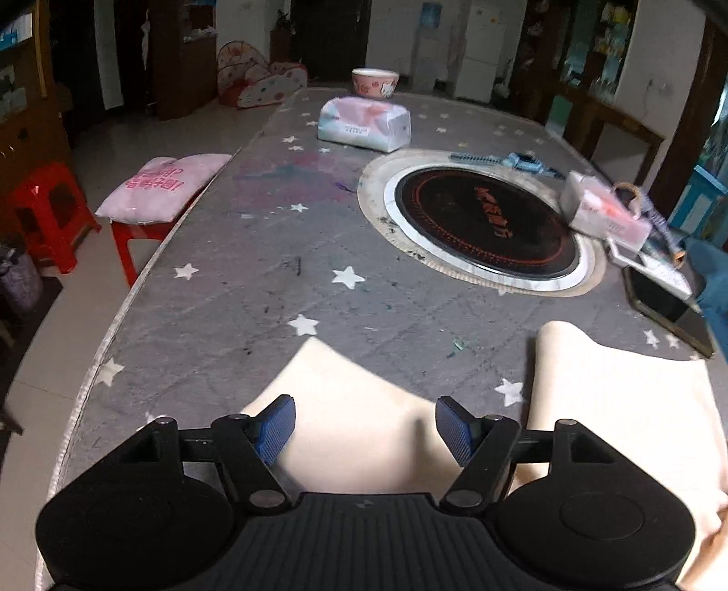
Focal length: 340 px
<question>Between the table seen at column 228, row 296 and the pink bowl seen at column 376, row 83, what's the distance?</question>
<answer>Around 0.661 meters.</answer>
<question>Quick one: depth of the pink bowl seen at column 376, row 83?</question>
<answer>Around 0.631 meters.</answer>
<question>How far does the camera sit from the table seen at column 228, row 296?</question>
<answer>Around 0.242 meters.</answer>
